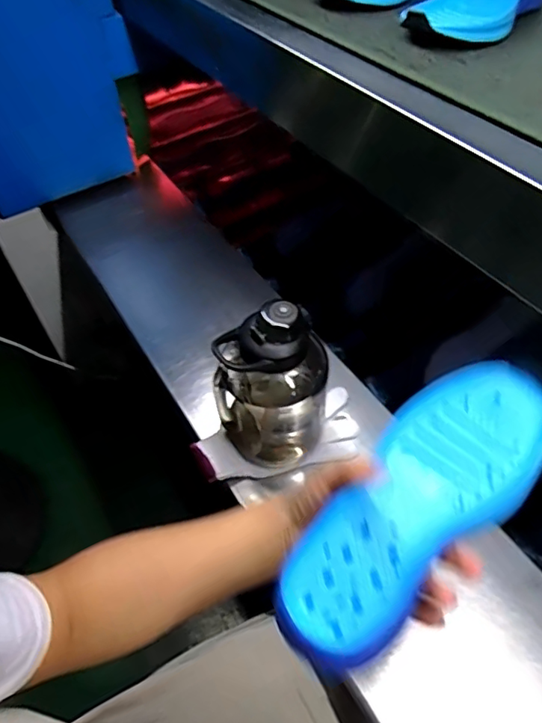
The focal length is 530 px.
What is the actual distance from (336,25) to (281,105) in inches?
34.98

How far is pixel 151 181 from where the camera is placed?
0.99 metres

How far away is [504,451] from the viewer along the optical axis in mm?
374

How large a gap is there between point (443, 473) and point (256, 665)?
0.34 m

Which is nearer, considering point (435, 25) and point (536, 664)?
point (435, 25)

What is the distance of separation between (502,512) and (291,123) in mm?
1361

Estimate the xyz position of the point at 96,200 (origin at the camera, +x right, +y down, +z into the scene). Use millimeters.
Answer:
(-307, -283, 907)

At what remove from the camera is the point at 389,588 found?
0.34m

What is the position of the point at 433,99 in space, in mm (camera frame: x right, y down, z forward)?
(145, -234, 457)

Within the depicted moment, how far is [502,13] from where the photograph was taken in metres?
0.52

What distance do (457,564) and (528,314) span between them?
1.736 feet

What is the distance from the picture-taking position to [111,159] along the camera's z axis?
0.99 meters

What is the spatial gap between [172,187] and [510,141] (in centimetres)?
77.1

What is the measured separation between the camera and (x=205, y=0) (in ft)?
2.03

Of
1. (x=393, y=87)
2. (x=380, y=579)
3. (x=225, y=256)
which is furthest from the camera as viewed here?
(x=225, y=256)

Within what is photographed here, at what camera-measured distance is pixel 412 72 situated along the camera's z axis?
48.1cm

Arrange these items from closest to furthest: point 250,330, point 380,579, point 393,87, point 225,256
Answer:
point 380,579, point 393,87, point 250,330, point 225,256

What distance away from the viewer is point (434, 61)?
0.49 metres

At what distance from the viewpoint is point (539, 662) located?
1.826 ft

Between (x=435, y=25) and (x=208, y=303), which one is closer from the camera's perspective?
(x=435, y=25)

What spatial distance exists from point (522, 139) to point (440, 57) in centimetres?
15.7

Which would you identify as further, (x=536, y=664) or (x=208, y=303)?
(x=208, y=303)

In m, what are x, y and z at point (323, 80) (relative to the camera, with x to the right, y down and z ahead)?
(0.142, -0.769, 1.394)
